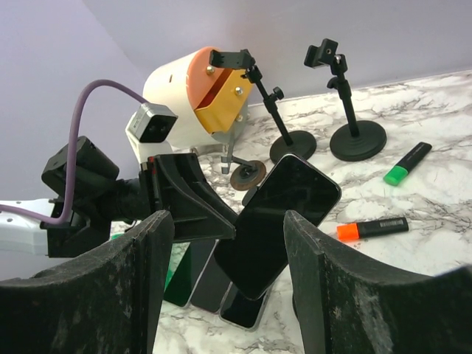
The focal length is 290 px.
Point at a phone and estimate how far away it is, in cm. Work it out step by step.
Position in the image: (253, 259)
Edges: (230, 278), (317, 170)
Apparent span = sqrt((317 - 230)**2 + (278 - 170)**2) = 139 px
Actual span ~ 14.2 cm
Depth = focal length * actual span / apparent span = 290 * 14.2 / 139 = 29.6 cm
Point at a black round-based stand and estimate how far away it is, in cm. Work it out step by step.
Position in the image: (304, 145)
Edges: (270, 149), (316, 142)
Apparent span = sqrt((316 - 270)**2 + (149 - 142)**2) = 47 px
Actual span ~ 11.1 cm
Depth = focal length * actual span / apparent span = 290 * 11.1 / 47 = 68.5 cm
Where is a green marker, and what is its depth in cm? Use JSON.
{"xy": [414, 158], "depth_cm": 50.7}
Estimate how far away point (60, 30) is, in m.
0.82
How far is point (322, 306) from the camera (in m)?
0.08
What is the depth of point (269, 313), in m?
0.46
